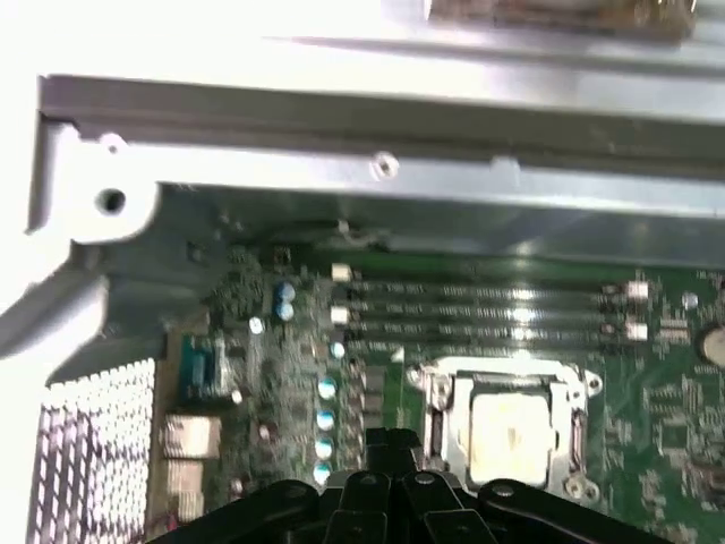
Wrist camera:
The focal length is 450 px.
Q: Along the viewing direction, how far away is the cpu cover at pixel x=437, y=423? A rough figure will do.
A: About 9 inches.
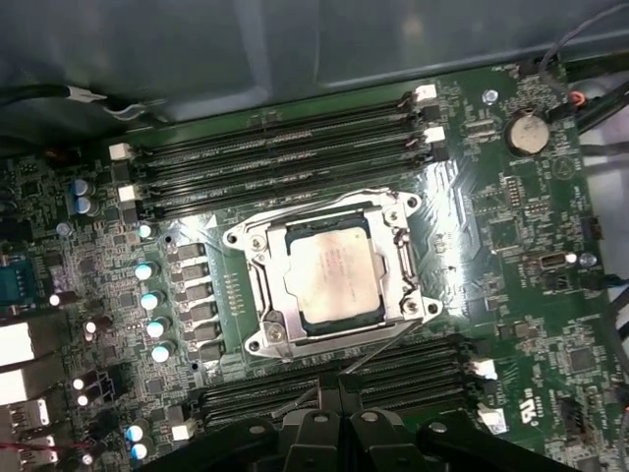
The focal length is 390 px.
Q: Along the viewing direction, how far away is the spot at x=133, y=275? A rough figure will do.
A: About 8 inches.
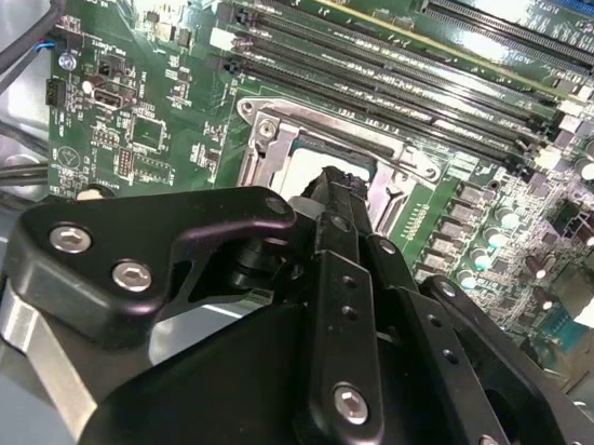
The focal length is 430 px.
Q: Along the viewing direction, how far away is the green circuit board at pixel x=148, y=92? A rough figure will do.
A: About 8 inches.
